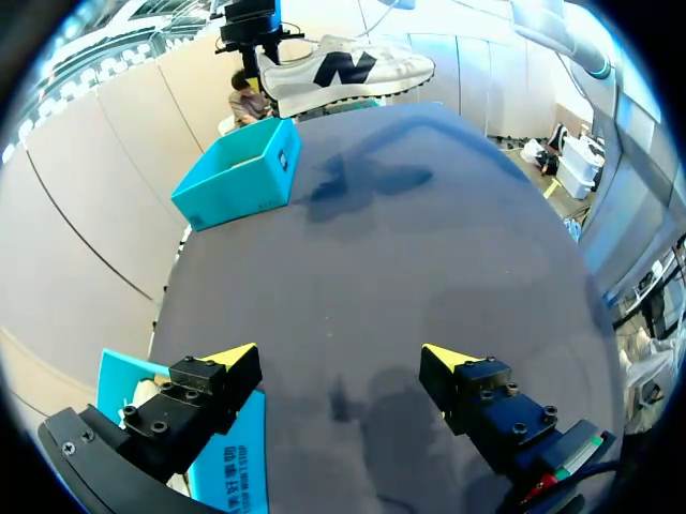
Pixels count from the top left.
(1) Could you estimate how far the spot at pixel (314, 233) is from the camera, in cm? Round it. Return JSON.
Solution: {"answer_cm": 44}
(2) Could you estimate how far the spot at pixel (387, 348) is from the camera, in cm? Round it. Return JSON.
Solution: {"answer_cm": 29}
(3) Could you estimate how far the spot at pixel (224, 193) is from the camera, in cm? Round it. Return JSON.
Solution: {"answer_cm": 47}
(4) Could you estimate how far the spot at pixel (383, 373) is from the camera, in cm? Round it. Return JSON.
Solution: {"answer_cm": 27}
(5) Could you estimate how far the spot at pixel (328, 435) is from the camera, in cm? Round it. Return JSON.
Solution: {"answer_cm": 23}
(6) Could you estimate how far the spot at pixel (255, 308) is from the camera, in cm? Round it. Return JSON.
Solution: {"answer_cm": 37}
